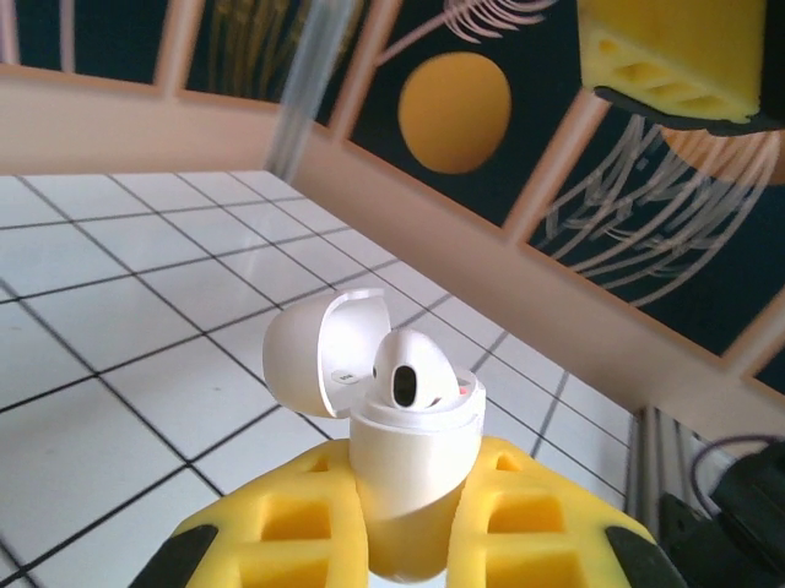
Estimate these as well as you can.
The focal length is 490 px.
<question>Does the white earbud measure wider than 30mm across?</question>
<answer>Nope</answer>
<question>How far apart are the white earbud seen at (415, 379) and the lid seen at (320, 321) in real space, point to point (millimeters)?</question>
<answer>17</answer>
